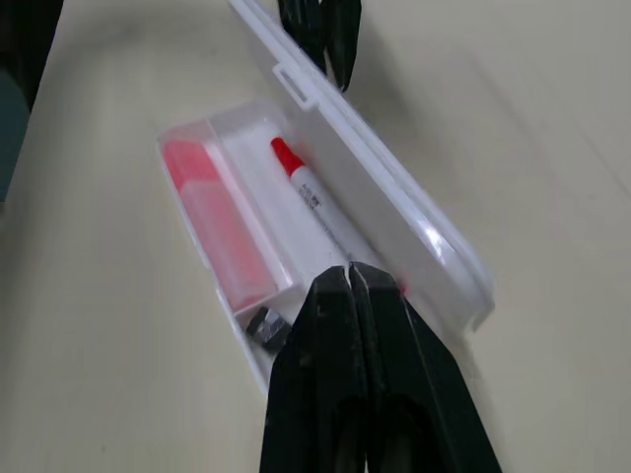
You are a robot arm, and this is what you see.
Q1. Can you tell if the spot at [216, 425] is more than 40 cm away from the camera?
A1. no

